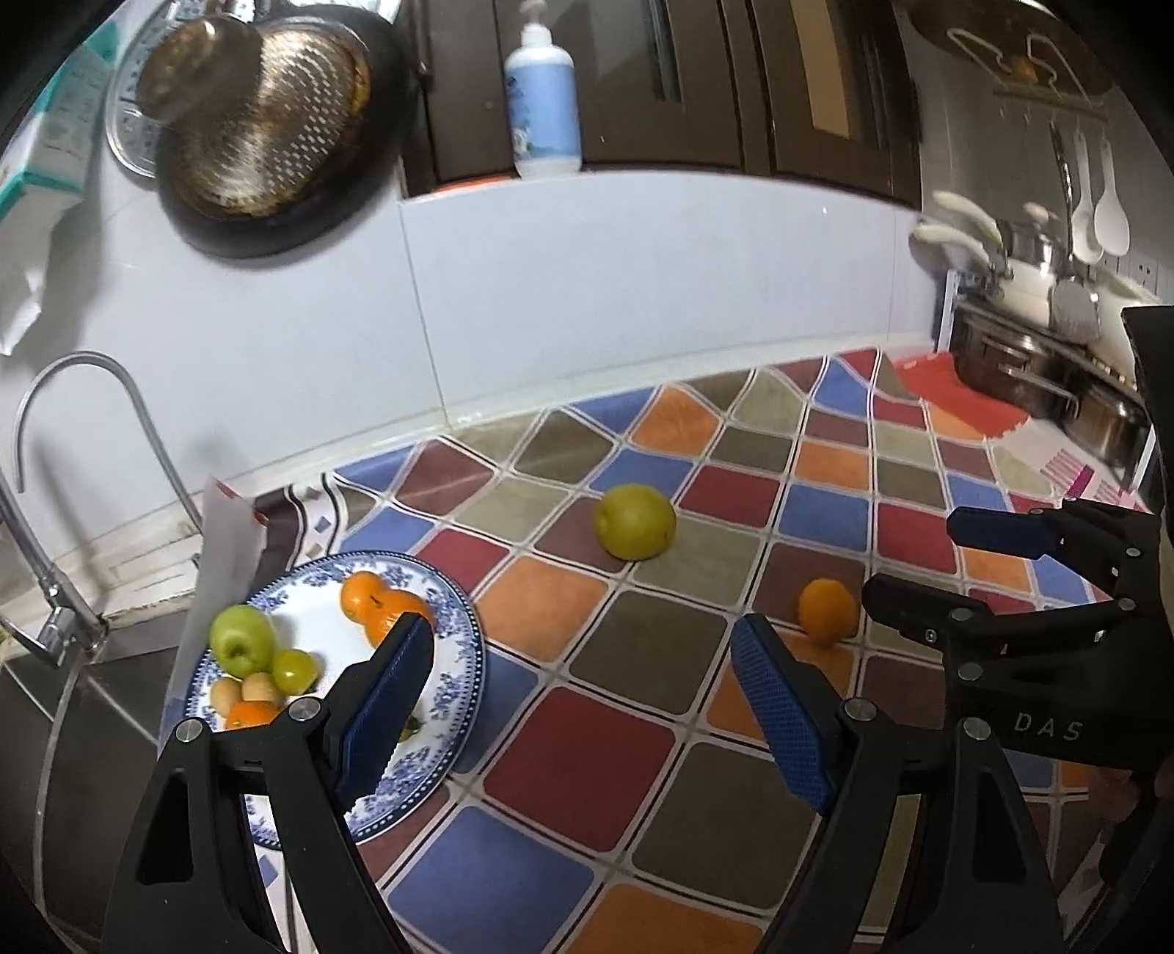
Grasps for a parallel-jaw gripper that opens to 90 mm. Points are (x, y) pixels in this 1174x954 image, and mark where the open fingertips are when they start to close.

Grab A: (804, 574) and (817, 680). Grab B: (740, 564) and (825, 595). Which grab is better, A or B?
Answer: A

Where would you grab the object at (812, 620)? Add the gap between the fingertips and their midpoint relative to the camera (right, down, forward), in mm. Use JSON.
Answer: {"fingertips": [[779, 603], [866, 640]], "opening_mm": 57, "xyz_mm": [135, 69, 221]}

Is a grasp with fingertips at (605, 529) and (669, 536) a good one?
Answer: No

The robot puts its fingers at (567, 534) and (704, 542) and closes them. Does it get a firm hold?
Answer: Yes

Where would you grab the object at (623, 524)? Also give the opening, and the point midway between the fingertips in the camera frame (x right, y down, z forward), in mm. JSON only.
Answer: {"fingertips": [[571, 557], [697, 517]], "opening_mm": 89, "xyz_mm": [36, 24, 288]}

